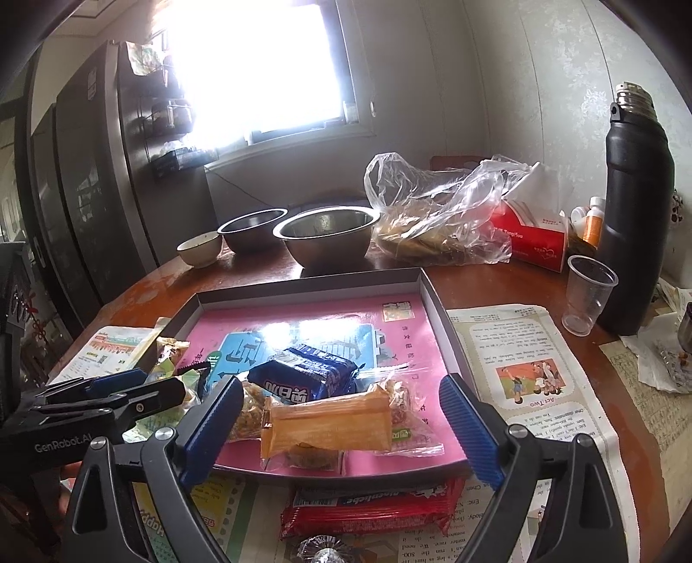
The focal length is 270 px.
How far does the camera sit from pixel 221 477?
0.486 ft

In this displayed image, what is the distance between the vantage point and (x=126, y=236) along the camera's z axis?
71.5 centimetres

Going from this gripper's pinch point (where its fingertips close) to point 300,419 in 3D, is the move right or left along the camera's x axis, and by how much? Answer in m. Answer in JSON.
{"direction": "left", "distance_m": 0.024}

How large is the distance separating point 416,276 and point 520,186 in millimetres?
250

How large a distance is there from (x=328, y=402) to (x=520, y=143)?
4.115 feet

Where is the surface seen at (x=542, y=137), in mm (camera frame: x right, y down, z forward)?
(753, -622, 640)

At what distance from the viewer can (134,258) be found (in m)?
0.763

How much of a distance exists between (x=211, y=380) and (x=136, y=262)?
883mm

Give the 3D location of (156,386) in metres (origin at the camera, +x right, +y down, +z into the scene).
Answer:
(-0.113, 0.050, 0.126)

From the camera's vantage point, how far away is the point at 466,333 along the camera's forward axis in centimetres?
24.8

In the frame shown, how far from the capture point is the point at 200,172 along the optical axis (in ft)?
3.659

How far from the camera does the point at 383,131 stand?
1.090 meters

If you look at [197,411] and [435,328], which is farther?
[435,328]

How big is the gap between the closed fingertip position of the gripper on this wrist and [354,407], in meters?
0.019

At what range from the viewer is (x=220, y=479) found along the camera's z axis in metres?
0.148

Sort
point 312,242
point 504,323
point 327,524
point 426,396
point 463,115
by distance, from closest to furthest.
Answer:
point 327,524 → point 426,396 → point 504,323 → point 312,242 → point 463,115

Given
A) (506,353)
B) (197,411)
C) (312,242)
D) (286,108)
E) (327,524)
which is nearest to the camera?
(197,411)

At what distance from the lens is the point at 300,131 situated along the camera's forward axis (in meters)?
1.146

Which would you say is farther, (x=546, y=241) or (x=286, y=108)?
(x=286, y=108)

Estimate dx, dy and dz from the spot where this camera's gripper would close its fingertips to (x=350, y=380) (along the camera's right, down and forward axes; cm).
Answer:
(0.5, 2.0, 6.1)

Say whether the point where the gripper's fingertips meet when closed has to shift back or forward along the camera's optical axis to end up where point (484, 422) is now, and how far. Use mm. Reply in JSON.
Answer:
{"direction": "back", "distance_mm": 53}

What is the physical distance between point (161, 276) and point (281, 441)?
60.8cm

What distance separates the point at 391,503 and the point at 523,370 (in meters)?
0.164

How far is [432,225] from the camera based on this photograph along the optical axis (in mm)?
307

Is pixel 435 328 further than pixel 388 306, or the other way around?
pixel 388 306

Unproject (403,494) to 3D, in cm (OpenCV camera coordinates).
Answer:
(3.3, 10.6, 11.6)

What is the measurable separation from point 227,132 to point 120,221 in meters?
0.798
